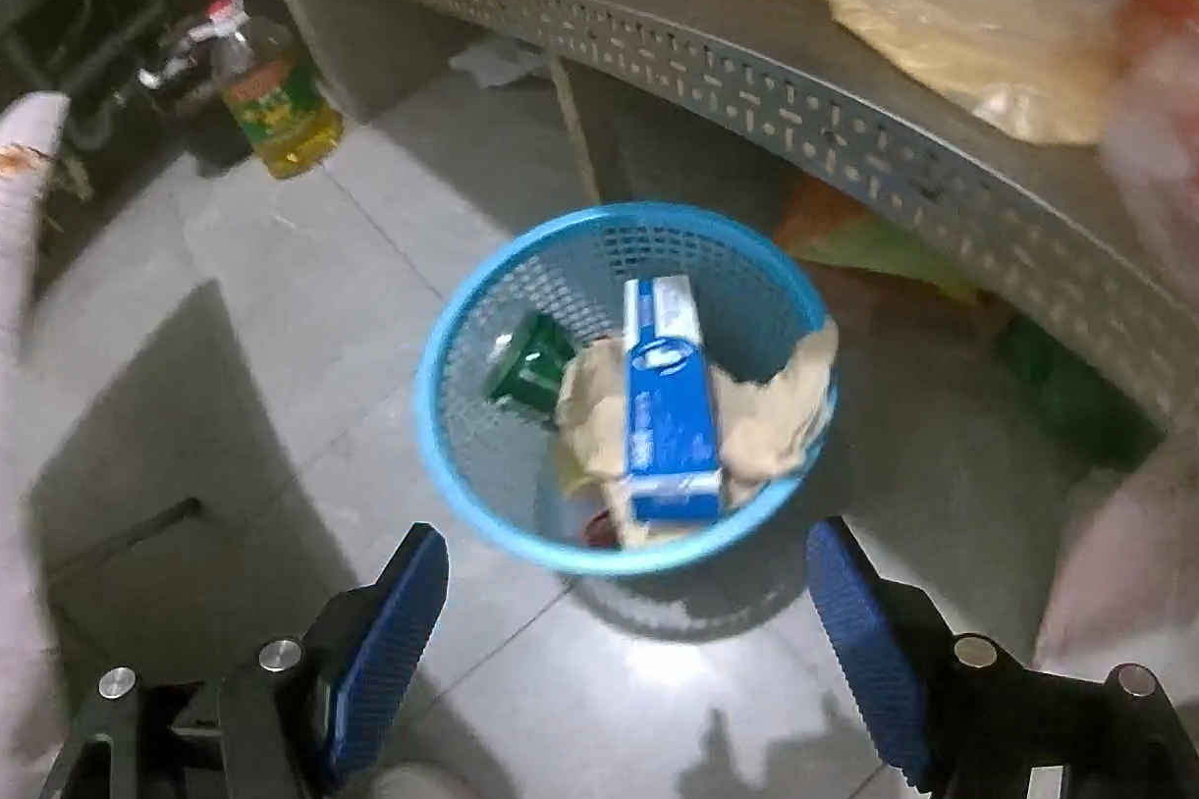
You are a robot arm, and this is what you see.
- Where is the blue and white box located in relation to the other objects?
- The blue and white box is inside the light blue basket, resting on crumpled beige material.
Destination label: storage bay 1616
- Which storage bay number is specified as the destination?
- Storage bay 1616
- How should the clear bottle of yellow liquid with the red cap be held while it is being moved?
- Upright, with a firm grip
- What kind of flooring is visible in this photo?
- The floor is covered with grey tiles.
- Estimate the physical length of the object at (x=526, y=370) from the picture. (Unit: metres) Round it.
- roughly 0.07 m
